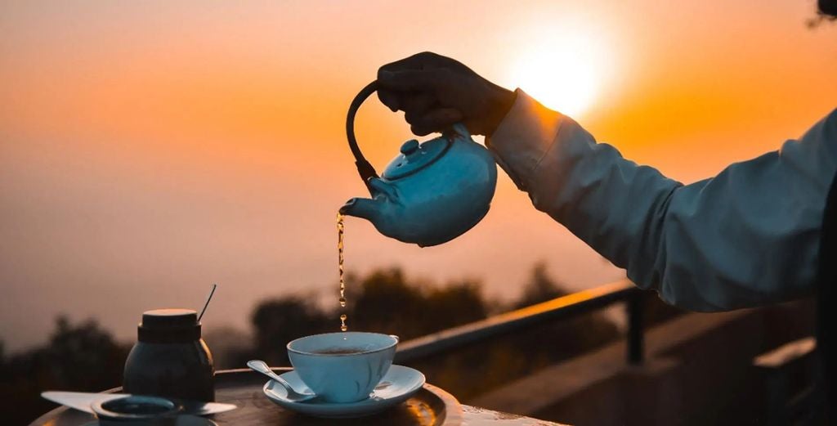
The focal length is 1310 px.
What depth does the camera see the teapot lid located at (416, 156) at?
about 4 feet
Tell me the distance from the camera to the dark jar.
about 4 feet
